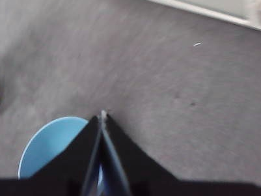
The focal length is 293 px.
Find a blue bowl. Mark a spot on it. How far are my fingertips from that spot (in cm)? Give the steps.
Where the fingertips would meet: pixel (103, 122), depth: about 13.4 cm
Blue bowl: pixel (50, 145), depth: about 40.5 cm
Ahead = object depth - fingertip depth = 40.5 - 13.4 = 27.1 cm
Right of the fingertips: about -7.4 cm
Down from the fingertips: about 8.5 cm
Distance = sqrt(ahead^2 + right^2 + down^2) = sqrt(27.1^2 + (-7.4)^2 + 8.5^2) = 29.3 cm
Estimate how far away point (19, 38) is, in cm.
60.3
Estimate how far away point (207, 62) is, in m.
0.41
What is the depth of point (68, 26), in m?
0.56
